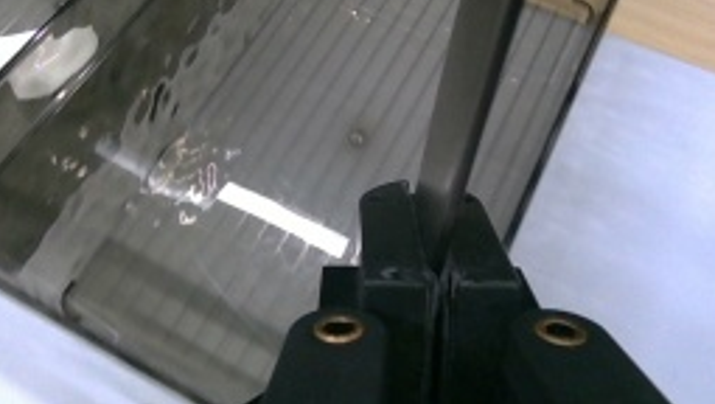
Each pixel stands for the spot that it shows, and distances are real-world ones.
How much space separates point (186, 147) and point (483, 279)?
0.223 meters

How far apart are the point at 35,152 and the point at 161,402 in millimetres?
103

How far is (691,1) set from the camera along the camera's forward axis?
32.5 cm

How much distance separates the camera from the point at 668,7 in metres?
0.322

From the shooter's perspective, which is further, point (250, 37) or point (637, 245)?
point (250, 37)

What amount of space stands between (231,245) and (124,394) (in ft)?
0.230

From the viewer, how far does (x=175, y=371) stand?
236 millimetres

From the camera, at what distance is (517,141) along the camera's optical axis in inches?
10.87

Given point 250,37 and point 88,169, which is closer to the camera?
point 88,169

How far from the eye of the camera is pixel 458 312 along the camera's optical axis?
0.077m

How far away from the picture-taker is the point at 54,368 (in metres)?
0.237

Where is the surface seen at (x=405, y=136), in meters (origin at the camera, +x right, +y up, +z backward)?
(0.022, 0.030, -0.279)

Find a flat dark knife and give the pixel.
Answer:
(489,32)

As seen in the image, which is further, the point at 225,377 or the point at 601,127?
the point at 601,127

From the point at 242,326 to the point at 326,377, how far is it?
189 millimetres

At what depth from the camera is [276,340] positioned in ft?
0.795

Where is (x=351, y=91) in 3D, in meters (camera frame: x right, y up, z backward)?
(-0.003, 0.053, -0.290)

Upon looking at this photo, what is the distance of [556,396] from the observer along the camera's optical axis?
6.1 cm
